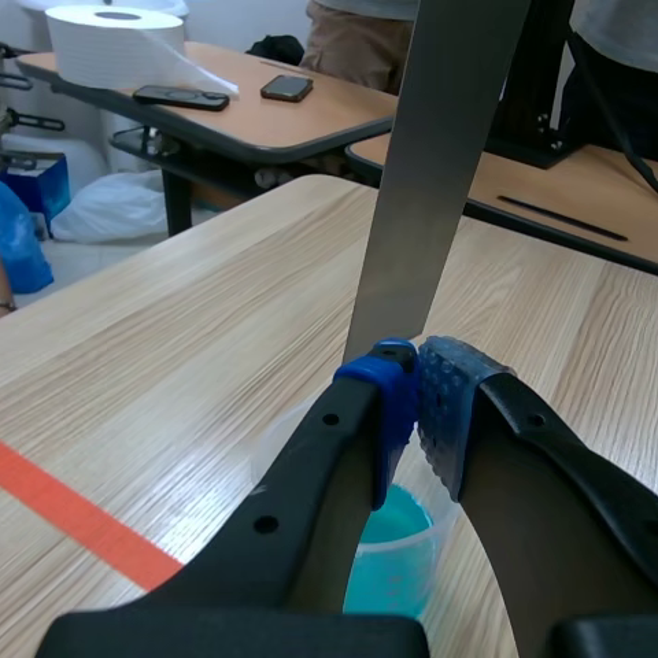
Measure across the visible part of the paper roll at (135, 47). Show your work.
Physical size ≈ 22.0 cm
Edge pixels: (54, 47), (183, 47)
Apparent size = 183 - 54 = 129 px
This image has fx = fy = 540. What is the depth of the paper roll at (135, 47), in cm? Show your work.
Distance from the camera = focal length × physical size / apparent size = 540 × 22.0 / 129 = 92.1 cm
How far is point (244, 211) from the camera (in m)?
0.618
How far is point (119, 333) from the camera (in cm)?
41.9
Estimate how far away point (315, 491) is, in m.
0.073
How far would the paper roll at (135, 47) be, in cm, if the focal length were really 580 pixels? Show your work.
Distance from the camera = focal length × physical size / apparent size = 580 × 22.0 / 129 = 98.9 cm
